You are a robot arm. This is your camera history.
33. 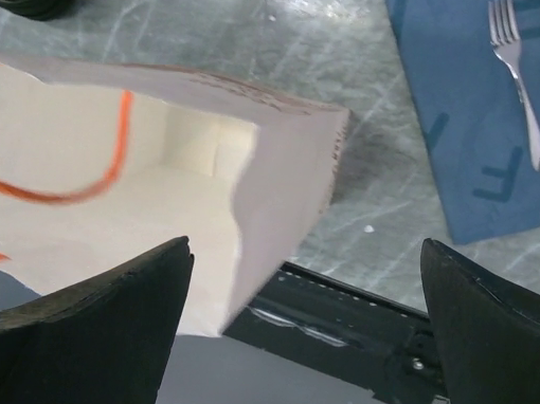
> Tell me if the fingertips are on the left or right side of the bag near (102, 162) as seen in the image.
right
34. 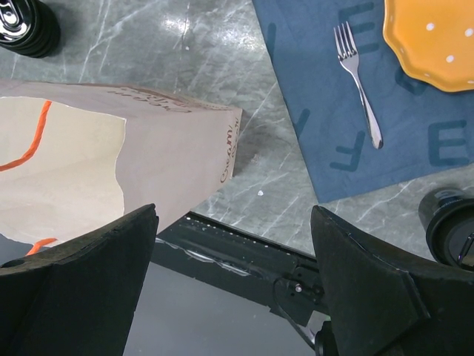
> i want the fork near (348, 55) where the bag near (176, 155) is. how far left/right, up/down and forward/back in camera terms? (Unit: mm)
left: 195 millimetres, down: 136 millimetres and back: 107 millimetres
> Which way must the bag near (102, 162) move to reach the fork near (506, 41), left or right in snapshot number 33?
right
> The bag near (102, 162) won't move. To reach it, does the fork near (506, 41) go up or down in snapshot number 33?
down
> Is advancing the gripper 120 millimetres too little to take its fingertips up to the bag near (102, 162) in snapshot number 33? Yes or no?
yes
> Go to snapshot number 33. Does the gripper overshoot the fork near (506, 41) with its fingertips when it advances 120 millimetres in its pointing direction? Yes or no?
no
